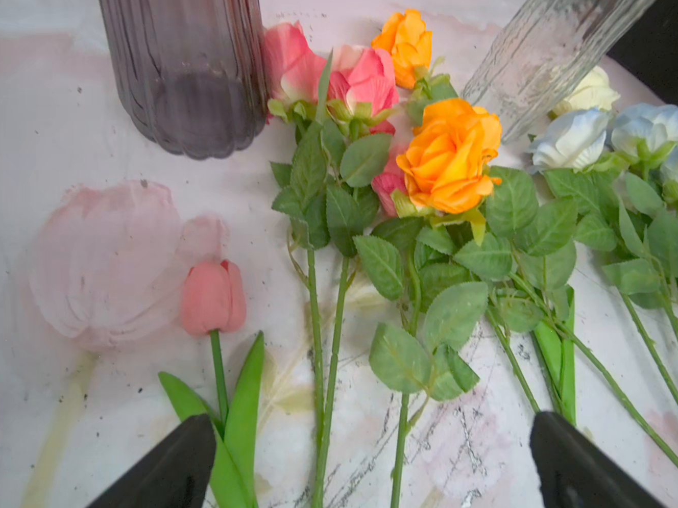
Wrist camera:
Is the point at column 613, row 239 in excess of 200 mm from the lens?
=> Yes
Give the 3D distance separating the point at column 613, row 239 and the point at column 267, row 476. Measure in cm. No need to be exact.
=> 35 cm
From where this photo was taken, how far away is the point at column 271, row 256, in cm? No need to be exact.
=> 26 cm
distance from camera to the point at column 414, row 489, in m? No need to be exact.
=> 0.23 m
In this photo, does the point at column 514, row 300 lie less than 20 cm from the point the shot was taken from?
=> No
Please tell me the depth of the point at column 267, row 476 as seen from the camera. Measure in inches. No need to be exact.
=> 9 in
